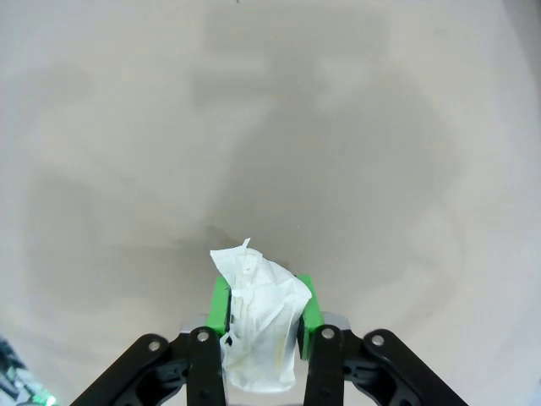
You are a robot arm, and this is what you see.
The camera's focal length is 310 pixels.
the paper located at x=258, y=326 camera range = 4.6 in
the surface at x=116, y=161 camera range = 5.4 in
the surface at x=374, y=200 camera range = 5.7 in
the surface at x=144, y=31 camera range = 4.5 in
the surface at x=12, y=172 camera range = 5.5 in
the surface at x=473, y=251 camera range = 6.1 in
